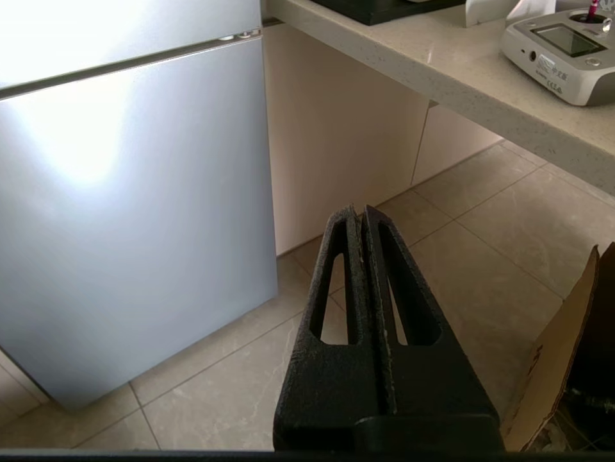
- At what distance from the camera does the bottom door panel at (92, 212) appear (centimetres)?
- Approx. 75.2 centimetres
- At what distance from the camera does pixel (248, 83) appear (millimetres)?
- Approx. 790 millimetres
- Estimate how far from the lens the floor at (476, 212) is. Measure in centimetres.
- Approx. 158.3 centimetres
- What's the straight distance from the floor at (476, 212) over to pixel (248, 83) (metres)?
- Approx. 1.121 metres
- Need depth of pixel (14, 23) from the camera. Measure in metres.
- Approx. 0.539 metres
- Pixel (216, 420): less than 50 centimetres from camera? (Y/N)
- N
